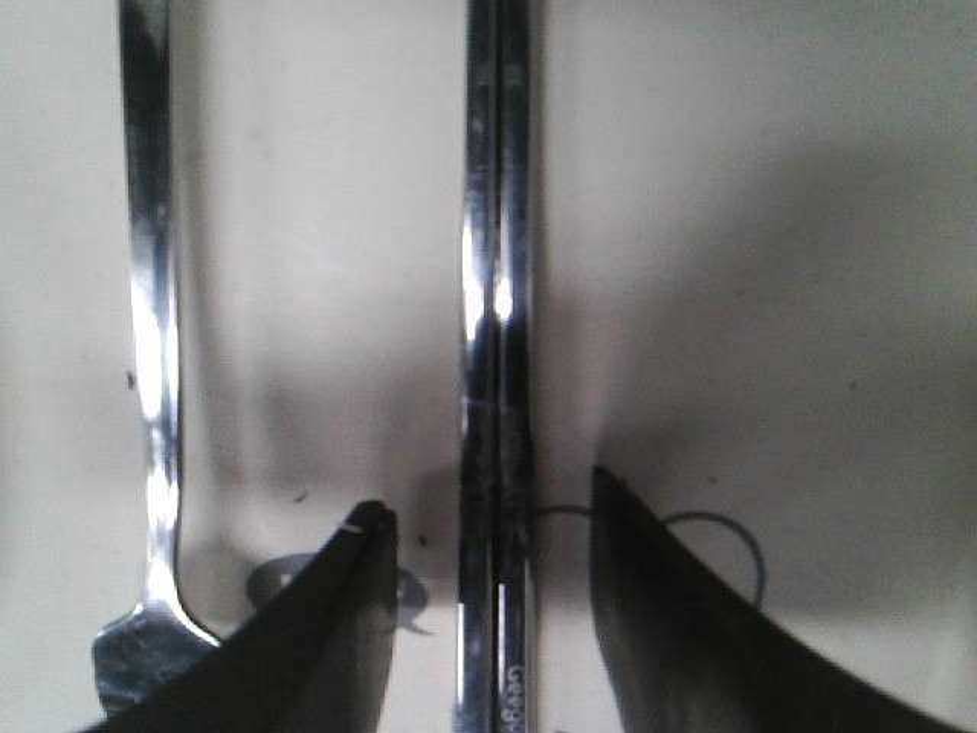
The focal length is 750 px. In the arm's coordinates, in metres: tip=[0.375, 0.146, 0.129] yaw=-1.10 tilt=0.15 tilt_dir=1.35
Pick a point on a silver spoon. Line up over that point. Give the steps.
Silver spoon: at (150, 645)
Where the gripper would land: (508, 526)
Offset right in the image: about -0.056 m
Offset up in the image: about -0.014 m
Image right, in the arm's axes = (cos(yaw), sin(yaw)) = (cos(-1.10), sin(-1.10)) = (0.454, -0.891)
Image up, in the arm's axes = (-sin(yaw), cos(yaw)) = (0.891, 0.454)
Move = offset right * image right + offset up * image up = -0.056 * (0.454, -0.891) + (-0.014) * (0.891, 0.454) = (-0.038, 0.044) m
New position = tip + move = (0.375, 0.146) + (-0.038, 0.044) = (0.337, 0.190) m
Distance to move = sqrt((-0.038)^2 + 0.044^2) = 0.058 m
Already lined up (within 0.02 m)? 0.058 >= 0.02, so no
